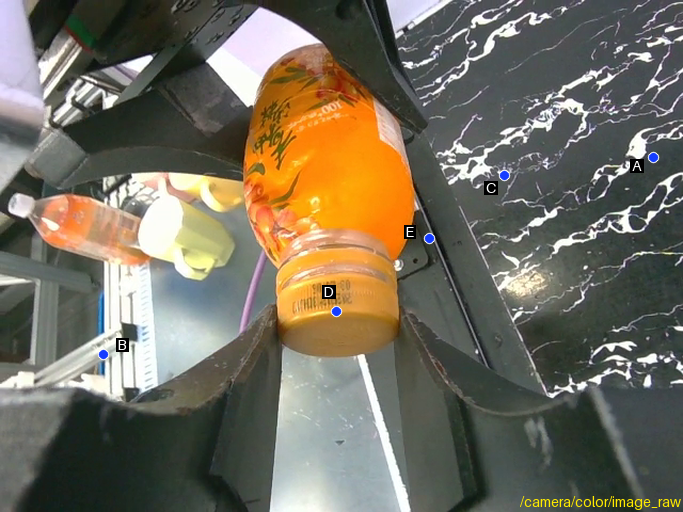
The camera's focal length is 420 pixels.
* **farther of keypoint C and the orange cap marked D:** keypoint C
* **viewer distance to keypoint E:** 18.8 in
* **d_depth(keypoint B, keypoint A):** 11.8 in
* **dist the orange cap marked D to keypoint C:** 15.8 in
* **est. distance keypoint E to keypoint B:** 22.7 in
